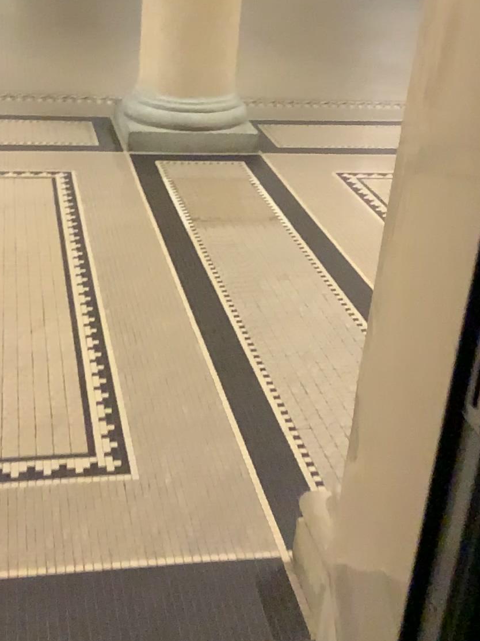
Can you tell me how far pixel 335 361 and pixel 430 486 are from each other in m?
1.98

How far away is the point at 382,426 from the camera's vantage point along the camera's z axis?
4.55ft

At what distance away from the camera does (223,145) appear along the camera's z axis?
4908mm

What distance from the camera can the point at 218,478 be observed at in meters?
2.34

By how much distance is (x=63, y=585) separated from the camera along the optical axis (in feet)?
6.41

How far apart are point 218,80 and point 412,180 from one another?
378 centimetres

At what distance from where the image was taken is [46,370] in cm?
273

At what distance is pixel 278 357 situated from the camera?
295 centimetres

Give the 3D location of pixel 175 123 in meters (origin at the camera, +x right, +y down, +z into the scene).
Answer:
(-0.35, -1.06, 4.89)

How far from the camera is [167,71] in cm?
475

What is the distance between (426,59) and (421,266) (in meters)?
0.30

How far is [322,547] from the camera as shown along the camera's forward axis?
1.95m

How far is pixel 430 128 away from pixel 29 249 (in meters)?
2.57

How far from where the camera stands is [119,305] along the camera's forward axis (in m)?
3.15

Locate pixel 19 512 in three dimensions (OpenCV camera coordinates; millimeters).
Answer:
(-511, 445, 2144)

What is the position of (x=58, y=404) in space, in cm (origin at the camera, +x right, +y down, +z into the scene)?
(-51, 24, 258)

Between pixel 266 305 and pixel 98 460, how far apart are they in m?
1.10
